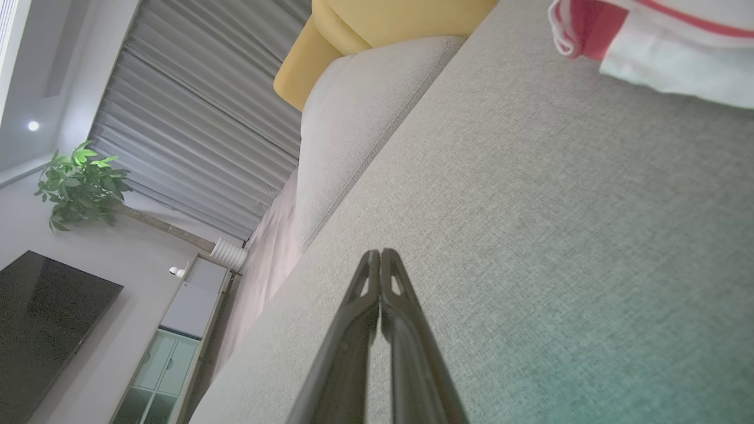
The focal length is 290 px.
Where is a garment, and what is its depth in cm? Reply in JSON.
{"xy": [648, 40], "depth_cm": 11.2}
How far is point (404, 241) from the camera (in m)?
0.227
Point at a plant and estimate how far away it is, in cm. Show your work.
Position in the image: (80, 188)
Edge pixels: (76, 148), (86, 221)
Size in the image = √((86 − 76)² + (221 − 148)²) = 74 px
Real size ≈ 70.6 cm
Distance = focal length × real size / size in the image = 290 × 70.6 / 74 = 276.7 cm
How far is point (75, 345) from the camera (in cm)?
189.5
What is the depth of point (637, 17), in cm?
11.2
